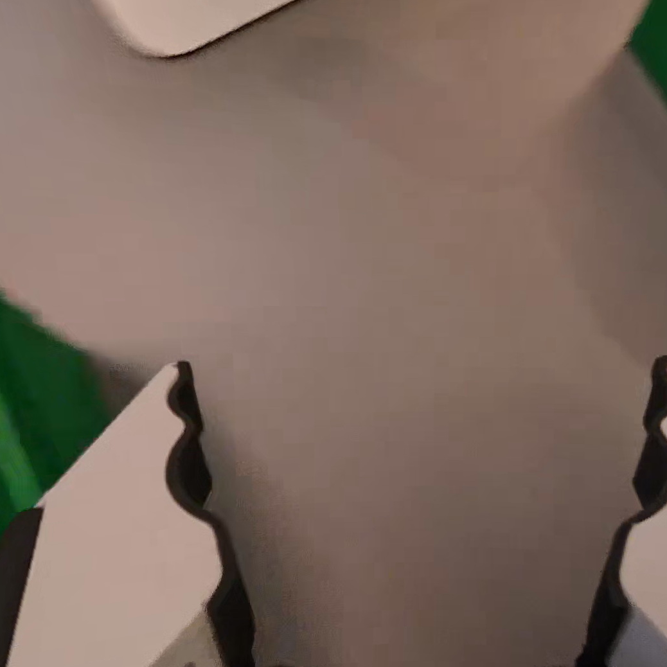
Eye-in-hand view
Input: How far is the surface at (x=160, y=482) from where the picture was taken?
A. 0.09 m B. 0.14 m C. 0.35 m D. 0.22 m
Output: A. 0.09 m
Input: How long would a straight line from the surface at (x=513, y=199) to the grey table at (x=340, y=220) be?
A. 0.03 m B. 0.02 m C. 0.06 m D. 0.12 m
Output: D. 0.12 m
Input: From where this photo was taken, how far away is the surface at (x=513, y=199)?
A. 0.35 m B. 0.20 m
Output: A. 0.35 m
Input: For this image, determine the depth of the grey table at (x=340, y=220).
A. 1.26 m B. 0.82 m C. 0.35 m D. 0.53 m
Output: C. 0.35 m
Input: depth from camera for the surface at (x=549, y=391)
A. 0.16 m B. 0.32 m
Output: B. 0.32 m
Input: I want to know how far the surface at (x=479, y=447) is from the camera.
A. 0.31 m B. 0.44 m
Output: A. 0.31 m
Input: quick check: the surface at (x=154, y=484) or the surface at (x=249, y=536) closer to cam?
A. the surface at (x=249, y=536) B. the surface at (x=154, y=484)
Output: B. the surface at (x=154, y=484)
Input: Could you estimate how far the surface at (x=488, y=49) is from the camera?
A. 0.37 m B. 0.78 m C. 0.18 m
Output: A. 0.37 m
